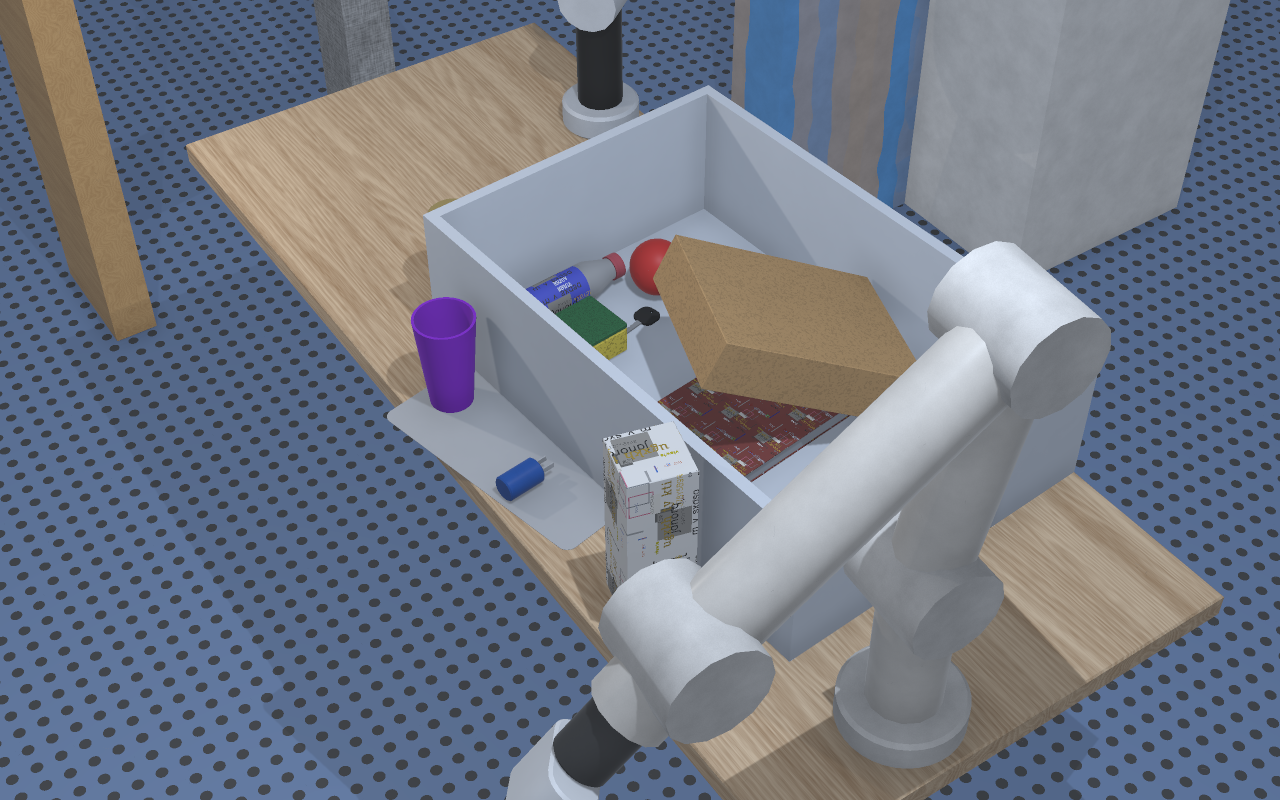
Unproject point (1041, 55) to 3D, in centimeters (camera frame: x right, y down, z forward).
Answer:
(70.5, -60.5, 305.7)

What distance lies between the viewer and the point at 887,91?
10.952ft

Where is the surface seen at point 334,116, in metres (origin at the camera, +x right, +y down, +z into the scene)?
(-0.404, -0.375, 2.303)

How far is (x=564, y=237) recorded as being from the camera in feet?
6.606

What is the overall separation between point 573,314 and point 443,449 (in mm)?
221

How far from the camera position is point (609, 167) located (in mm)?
1997

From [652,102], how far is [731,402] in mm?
2093

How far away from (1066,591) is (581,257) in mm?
695

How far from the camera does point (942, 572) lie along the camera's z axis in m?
1.410

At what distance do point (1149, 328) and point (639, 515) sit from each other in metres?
2.002

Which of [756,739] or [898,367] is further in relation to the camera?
[898,367]

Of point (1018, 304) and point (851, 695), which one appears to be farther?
point (851, 695)

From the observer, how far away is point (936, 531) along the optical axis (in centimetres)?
139.2

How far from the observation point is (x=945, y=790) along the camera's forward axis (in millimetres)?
2552

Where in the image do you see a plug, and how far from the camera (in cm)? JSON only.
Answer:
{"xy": [522, 478], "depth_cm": 178.3}

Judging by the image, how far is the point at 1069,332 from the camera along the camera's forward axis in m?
1.256

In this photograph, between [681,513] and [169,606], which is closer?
[681,513]

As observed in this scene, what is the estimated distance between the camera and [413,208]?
2157 mm

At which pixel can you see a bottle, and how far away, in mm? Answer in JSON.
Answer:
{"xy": [578, 282], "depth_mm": 1986}
